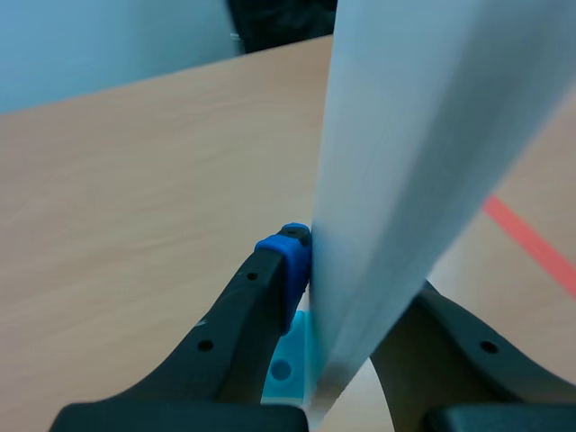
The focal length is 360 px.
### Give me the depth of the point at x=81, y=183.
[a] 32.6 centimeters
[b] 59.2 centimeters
[a] 32.6 centimeters

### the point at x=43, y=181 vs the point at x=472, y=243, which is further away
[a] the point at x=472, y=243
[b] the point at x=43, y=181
[b] the point at x=43, y=181

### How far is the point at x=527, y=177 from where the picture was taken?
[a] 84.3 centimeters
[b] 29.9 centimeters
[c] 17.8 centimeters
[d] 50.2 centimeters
[b] 29.9 centimeters

